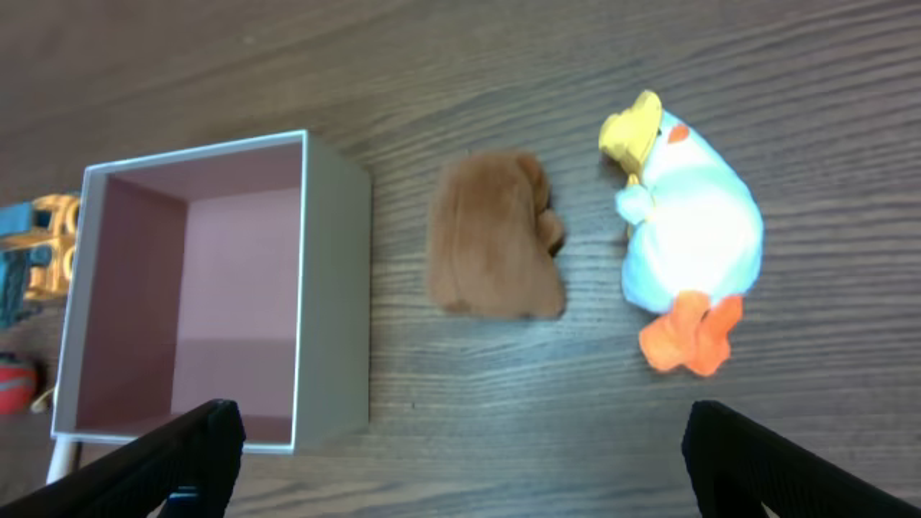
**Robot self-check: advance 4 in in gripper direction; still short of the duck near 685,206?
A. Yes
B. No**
A

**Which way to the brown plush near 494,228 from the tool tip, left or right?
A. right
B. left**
A

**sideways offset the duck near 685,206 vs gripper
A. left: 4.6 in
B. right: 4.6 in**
B

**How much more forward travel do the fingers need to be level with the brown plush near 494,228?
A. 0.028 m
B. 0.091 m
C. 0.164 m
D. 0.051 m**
C

